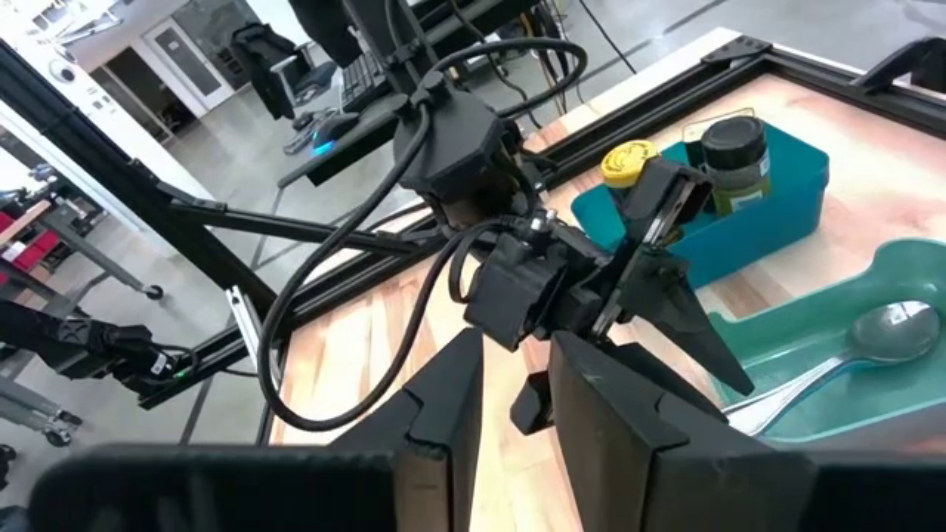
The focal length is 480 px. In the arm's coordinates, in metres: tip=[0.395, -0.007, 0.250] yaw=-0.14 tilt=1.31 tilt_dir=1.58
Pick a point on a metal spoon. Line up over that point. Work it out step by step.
Metal spoon: at (872, 336)
Going straight down, the gripper lands: below the image
Gap right in the image ≈ 0.148 m
Gap up in the image ≈ 0.135 m
Image right, in the arm's axes = (cos(yaw), sin(yaw)) = (cos(-0.14), sin(-0.14)) = (0.990, -0.140)
Image up, in the arm's axes = (-sin(yaw), cos(yaw)) = (0.140, 0.990)
Move = gap right × image right + gap up × image up = 0.148 × (0.990, -0.140) + 0.135 × (0.140, 0.990) = (0.165, 0.113) m
New position = tip + move = (0.395, -0.007) + (0.165, 0.113) = (0.560, 0.106) m
Length of the move = √(0.165² + 0.113²) = 0.200 m
Lined up already (within 0.02 m)? 0.200 ≥ 0.02, so no
